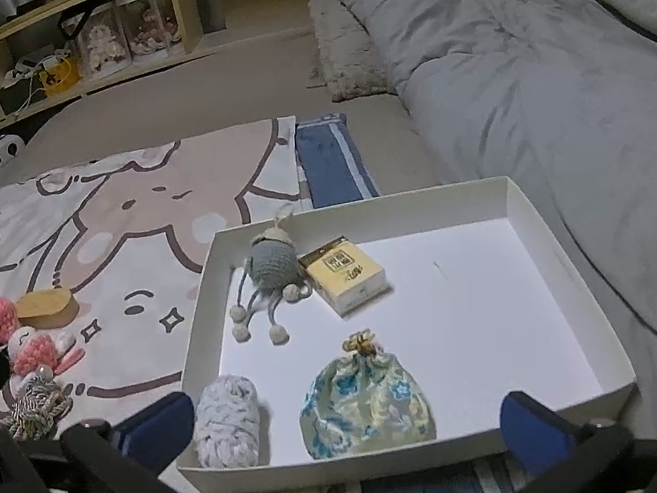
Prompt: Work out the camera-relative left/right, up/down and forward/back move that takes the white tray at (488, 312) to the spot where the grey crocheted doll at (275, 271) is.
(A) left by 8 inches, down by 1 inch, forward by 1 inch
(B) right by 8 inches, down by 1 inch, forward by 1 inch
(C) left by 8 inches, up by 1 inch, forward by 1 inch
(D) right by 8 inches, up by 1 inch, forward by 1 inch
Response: C

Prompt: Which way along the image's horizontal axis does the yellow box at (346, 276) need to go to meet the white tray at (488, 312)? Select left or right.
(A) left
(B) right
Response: B

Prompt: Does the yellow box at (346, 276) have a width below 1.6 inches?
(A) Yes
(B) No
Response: B

